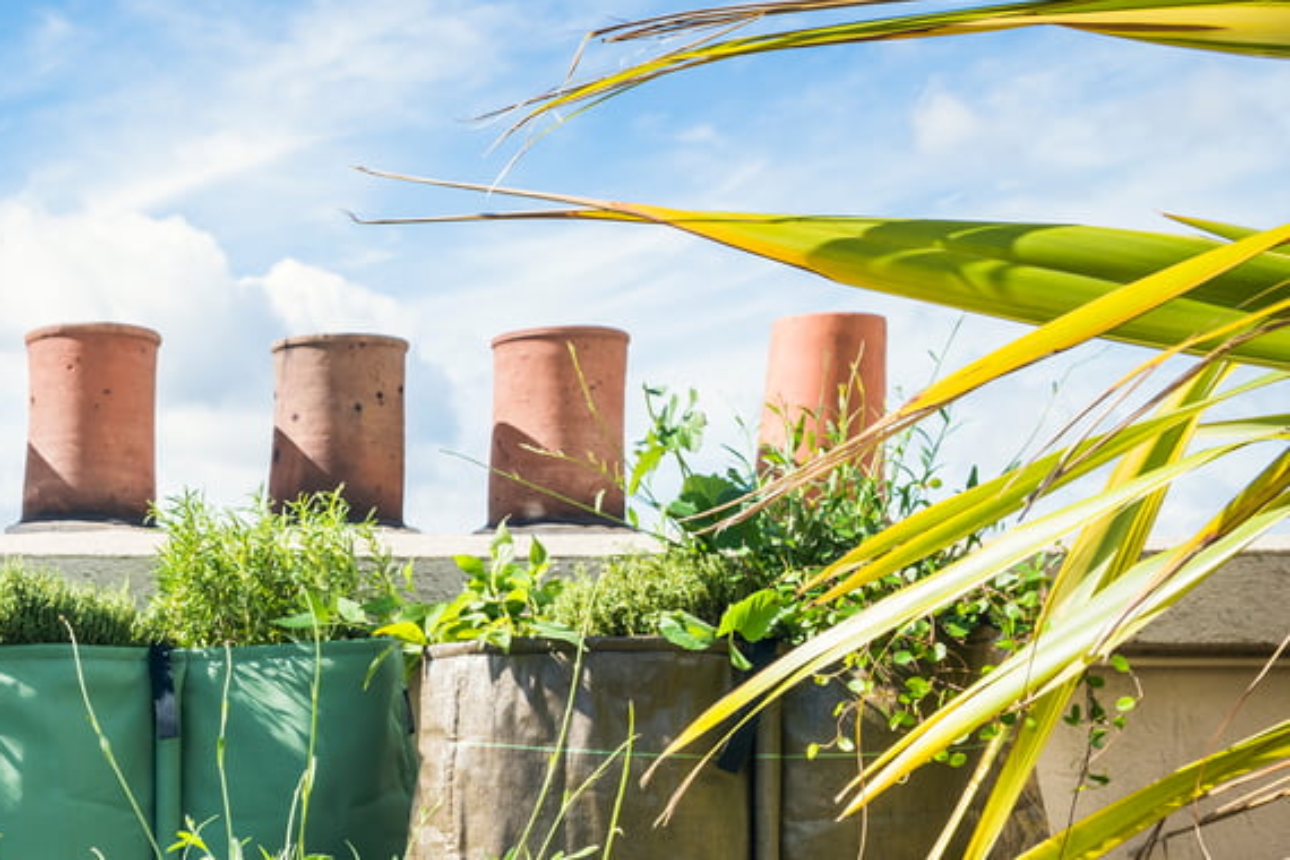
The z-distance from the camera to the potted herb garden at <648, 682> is 237.4 cm.
